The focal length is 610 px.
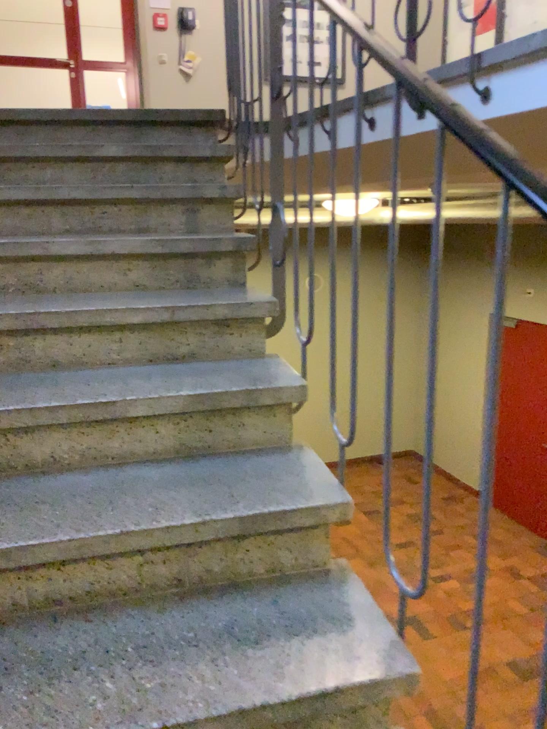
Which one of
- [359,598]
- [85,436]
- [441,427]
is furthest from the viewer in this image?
[441,427]

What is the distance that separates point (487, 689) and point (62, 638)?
395cm

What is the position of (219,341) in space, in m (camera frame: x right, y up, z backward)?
(-0.15, 0.04, -1.72)

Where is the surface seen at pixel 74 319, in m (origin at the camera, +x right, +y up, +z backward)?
(-0.53, 0.10, -1.62)

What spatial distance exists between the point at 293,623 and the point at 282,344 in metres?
0.86

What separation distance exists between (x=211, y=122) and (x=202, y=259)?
997 mm

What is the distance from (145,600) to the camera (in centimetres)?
119

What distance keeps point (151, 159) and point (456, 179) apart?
4.04 ft

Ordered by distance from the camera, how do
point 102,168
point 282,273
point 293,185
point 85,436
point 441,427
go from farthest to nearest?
1. point 293,185
2. point 102,168
3. point 282,273
4. point 441,427
5. point 85,436

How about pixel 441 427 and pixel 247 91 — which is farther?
pixel 247 91

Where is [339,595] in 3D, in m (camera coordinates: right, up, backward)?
(0.13, -0.47, -1.20)

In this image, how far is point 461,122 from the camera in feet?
3.97

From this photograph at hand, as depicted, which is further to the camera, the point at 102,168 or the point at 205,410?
the point at 102,168

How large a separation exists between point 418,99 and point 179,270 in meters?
0.95

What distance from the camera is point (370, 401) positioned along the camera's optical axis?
1.33 metres

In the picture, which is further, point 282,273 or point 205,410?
point 282,273

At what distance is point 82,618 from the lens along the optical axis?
1.14 metres

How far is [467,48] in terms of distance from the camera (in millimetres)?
1737

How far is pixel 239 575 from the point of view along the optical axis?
1.24 m

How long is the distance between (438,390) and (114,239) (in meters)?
1.08

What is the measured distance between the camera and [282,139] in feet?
5.45

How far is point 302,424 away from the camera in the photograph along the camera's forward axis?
58.9 inches

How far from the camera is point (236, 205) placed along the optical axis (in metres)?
2.14
